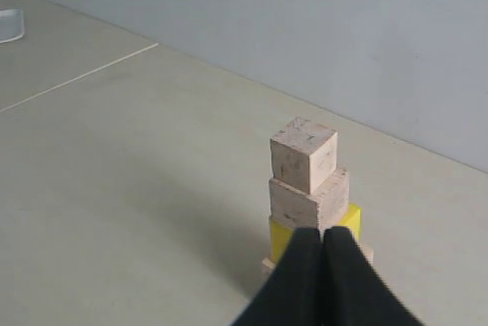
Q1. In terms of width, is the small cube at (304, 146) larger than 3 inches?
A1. nope

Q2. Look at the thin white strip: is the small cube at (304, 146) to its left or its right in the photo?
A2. right

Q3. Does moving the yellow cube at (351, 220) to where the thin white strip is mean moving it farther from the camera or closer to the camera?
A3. farther

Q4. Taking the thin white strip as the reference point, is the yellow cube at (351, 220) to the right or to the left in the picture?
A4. right

